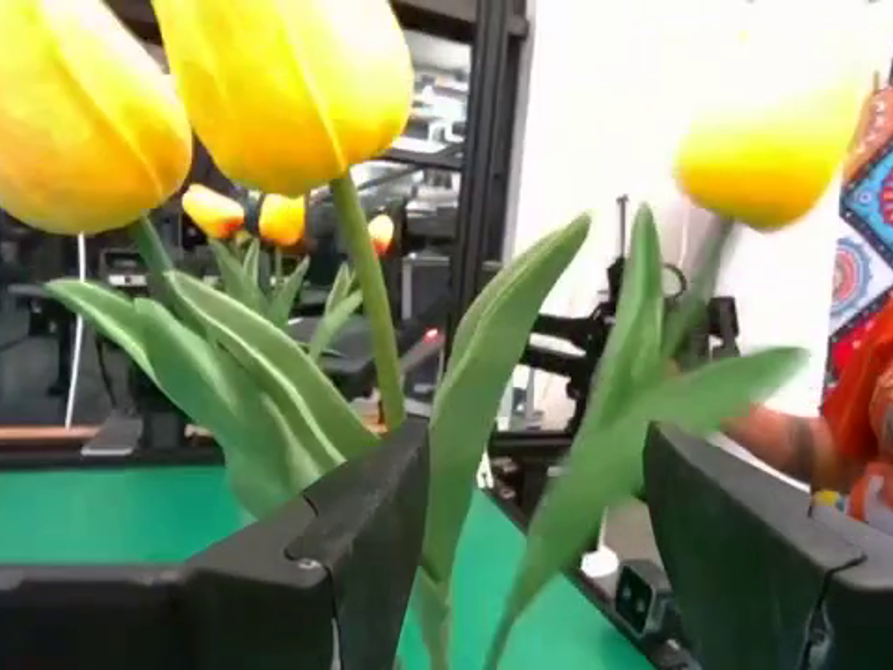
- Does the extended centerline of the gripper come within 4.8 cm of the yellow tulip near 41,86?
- no
